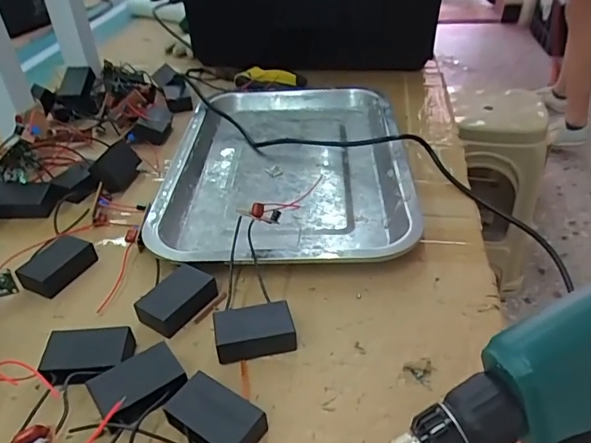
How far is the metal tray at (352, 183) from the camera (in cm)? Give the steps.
Endpoints: (143, 225), (423, 223)
True span ~ 26.1 cm
Span in the image = sqrt((423 - 143)**2 + (225 - 223)**2) = 280 px
Focal length ~ 490 px
Distance = focal length * true span / span in the image = 490 * 26.1 / 280 = 45.7 cm
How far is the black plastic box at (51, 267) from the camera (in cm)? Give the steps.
Endpoints: (26, 289), (86, 240)
True span ~ 5.7 cm
Span in the image = sqrt((86 - 26)**2 + (289 - 240)**2) = 77 px
Distance = focal length * true span / span in the image = 490 * 5.7 / 77 = 36.3 cm
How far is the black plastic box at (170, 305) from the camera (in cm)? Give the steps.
Endpoints: (146, 326), (206, 272)
True span ~ 5.4 cm
Span in the image = sqrt((206 - 146)**2 + (326 - 272)**2) = 81 px
Distance = focal length * true span / span in the image = 490 * 5.4 / 81 = 32.7 cm
